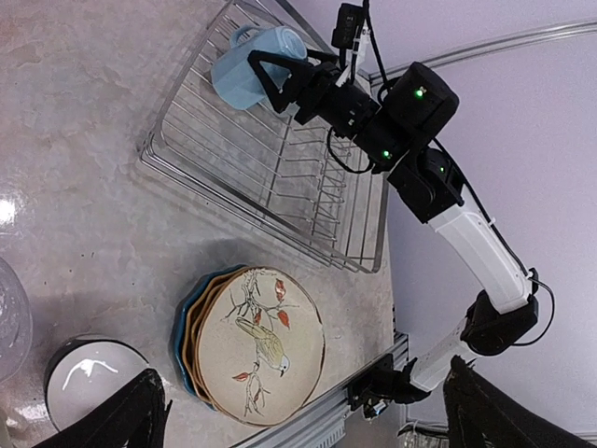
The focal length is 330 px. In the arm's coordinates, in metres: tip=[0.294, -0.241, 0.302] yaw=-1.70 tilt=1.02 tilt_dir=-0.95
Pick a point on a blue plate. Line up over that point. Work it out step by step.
Blue plate: pixel (187, 302)
Spot straight below the gripper: (83, 307)
Offset right in the picture ≈ 0.117 m
Offset up in the picture ≈ 0.006 m
Picture right, in the arm's axes = (cos(yaw), sin(yaw)) = (cos(-1.70), sin(-1.70)) = (-0.129, -0.992)
Picture up, in the arm's axes = (-sin(yaw), cos(yaw)) = (0.992, -0.129)
Move = offset right · picture right + offset up · picture up = 0.117 · (-0.129, -0.992) + 0.006 · (0.992, -0.129) = (-0.009, -0.117) m
Target = tip + move = (0.294, -0.241) + (-0.009, -0.117) = (0.285, -0.358) m
Length of the move = √((-0.009)² + (-0.117)²) = 0.117 m
Lined up before the move (within 0.02 m)? 0.117 ≥ 0.02, so no
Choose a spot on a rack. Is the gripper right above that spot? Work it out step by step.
Rack: pixel (266, 167)
Spot straight below the gripper: (83, 307)
Offset right in the picture ≈ 0.232 m
Offset up in the picture ≈ 0.189 m
Picture right, in the arm's axes = (cos(yaw), sin(yaw)) = (cos(-1.70), sin(-1.70)) = (-0.129, -0.992)
Picture up, in the arm's axes = (-sin(yaw), cos(yaw)) = (0.992, -0.129)
Move = offset right · picture right + offset up · picture up = 0.232 · (-0.129, -0.992) + 0.189 · (0.992, -0.129) = (0.158, -0.255) m
Target = tip + move = (0.294, -0.241) + (0.158, -0.255) = (0.452, -0.496) m
Length of the move = √(0.158² + (-0.255)²) = 0.300 m
Lined up (within 0.02 m)? 0.300 ≥ 0.02, so no
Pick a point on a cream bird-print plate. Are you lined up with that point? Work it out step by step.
Cream bird-print plate: pixel (259, 343)
Spot straight below the gripper: (83, 307)
Offset right in the picture ≈ 0.199 m
Offset up in the picture ≈ -0.047 m
Picture right, in the arm's axes = (cos(yaw), sin(yaw)) = (cos(-1.70), sin(-1.70)) = (-0.129, -0.992)
Picture up, in the arm's axes = (-sin(yaw), cos(yaw)) = (0.992, -0.129)
Move = offset right · picture right + offset up · picture up = 0.199 · (-0.129, -0.992) + (-0.047) · (0.992, -0.129) = (-0.072, -0.191) m
Target = tip + move = (0.294, -0.241) + (-0.072, -0.191) = (0.222, -0.432) m
Length of the move = √((-0.072)² + (-0.191)²) = 0.204 m
Lined up (within 0.02 m)? 0.204 ≥ 0.02, so no
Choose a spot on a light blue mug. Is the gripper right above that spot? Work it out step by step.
Light blue mug: pixel (237, 84)
Spot straight below the gripper: (83, 307)
Offset right in the picture ≈ 0.136 m
Offset up in the picture ≈ 0.265 m
Picture right, in the arm's axes = (cos(yaw), sin(yaw)) = (cos(-1.70), sin(-1.70)) = (-0.129, -0.992)
Picture up, in the arm's axes = (-sin(yaw), cos(yaw)) = (0.992, -0.129)
Move = offset right · picture right + offset up · picture up = 0.136 · (-0.129, -0.992) + 0.265 · (0.992, -0.129) = (0.245, -0.169) m
Target = tip + move = (0.294, -0.241) + (0.245, -0.169) = (0.539, -0.410) m
Length of the move = √(0.245² + (-0.169)²) = 0.298 m
Lined up (within 0.02 m)? 0.298 ≥ 0.02, so no
